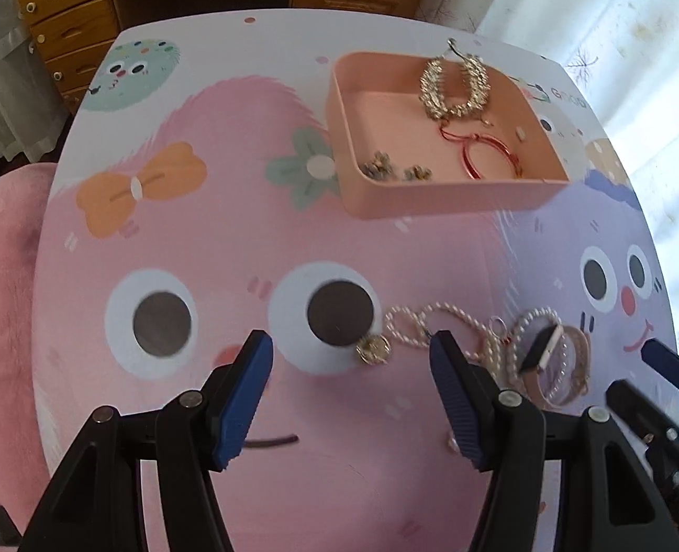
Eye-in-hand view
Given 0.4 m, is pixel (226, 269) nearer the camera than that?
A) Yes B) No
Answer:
A) Yes
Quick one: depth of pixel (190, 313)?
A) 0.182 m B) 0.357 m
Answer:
A) 0.182 m
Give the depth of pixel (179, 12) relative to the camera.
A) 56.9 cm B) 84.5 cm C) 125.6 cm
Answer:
A) 56.9 cm
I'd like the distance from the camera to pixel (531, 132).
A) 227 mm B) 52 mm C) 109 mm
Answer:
A) 227 mm
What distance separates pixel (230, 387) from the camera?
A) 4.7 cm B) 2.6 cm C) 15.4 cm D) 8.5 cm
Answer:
D) 8.5 cm
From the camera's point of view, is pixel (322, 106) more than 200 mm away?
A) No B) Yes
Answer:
B) Yes
